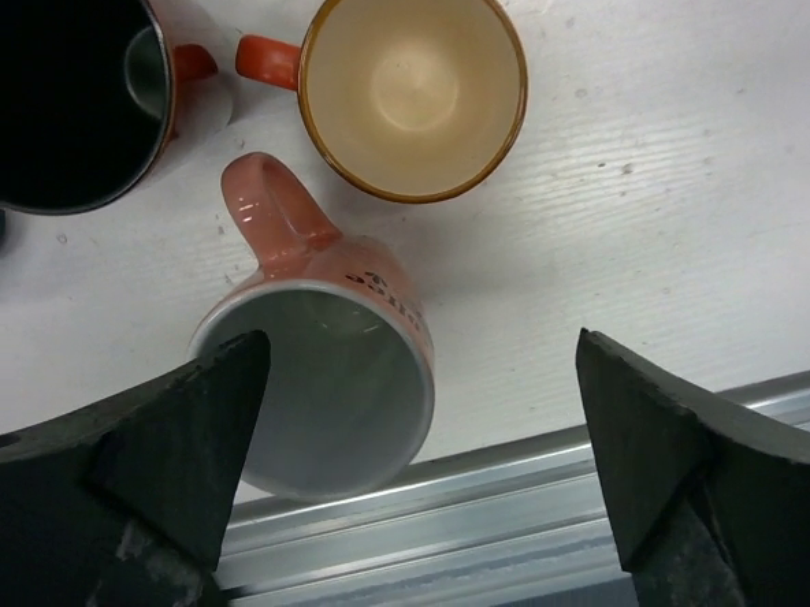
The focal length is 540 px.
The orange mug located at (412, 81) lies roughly 0.108 meters from the fingertips.
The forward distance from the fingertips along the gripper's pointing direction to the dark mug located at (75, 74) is 0.077 meters.
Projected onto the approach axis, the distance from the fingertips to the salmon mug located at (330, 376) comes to 0.021 meters.
